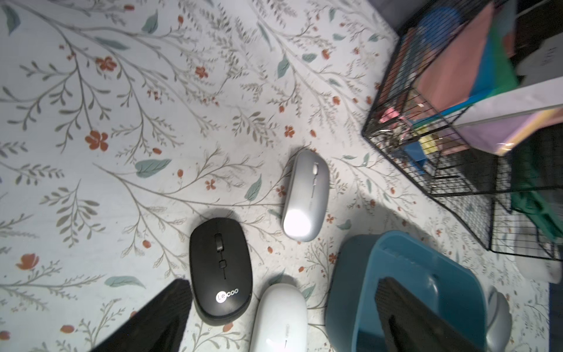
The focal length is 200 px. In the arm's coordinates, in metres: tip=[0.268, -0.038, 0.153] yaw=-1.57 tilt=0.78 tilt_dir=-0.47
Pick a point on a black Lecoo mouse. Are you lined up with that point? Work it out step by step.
Black Lecoo mouse: at (221, 267)
Spot straight below the gripper: (233, 251)
Gap right in the image: about -0.012 m
Gap up in the image: about -0.012 m
Image right, in the arm's axes = (cos(yaw), sin(yaw)) = (cos(-1.57), sin(-1.57)) = (0.001, -1.000)
Image up, in the arm's axes = (-sin(yaw), cos(yaw)) = (1.000, 0.001)
Move = gap right * image right + gap up * image up = -0.012 * (0.001, -1.000) + (-0.012) * (1.000, 0.001) = (-0.012, 0.012) m
New position = tip + move = (0.268, -0.038) + (-0.012, 0.012) = (0.256, -0.026) m
Distance to move = sqrt((-0.012)^2 + 0.012^2) = 0.017 m
Lined up (within 0.02 m)? 0.017 < 0.02, so yes
